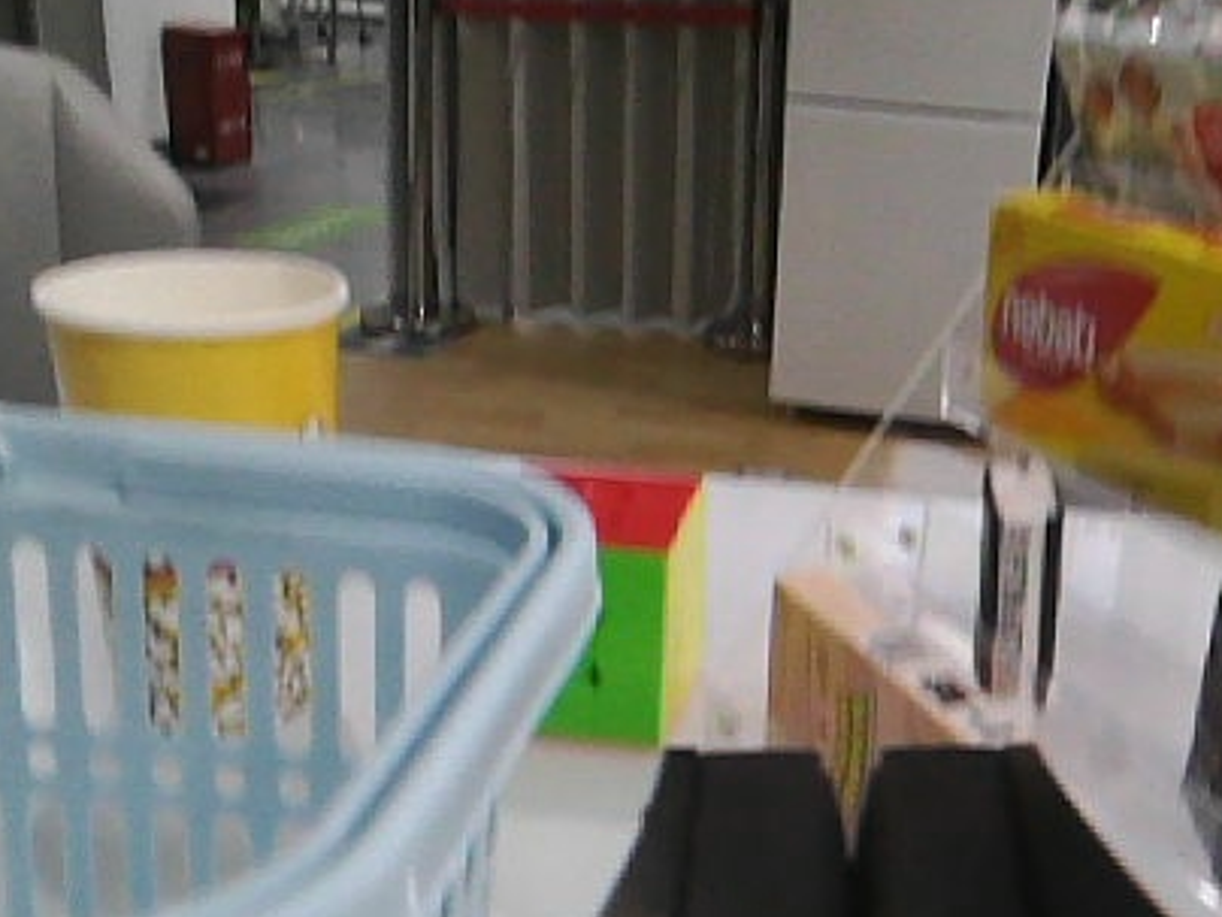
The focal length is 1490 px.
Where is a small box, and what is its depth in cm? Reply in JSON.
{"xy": [630, 688], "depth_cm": 63.4}
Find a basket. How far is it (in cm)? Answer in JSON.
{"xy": [213, 688], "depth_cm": 43.2}
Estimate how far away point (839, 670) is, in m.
0.569
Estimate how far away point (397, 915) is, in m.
0.254
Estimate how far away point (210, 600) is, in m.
0.425
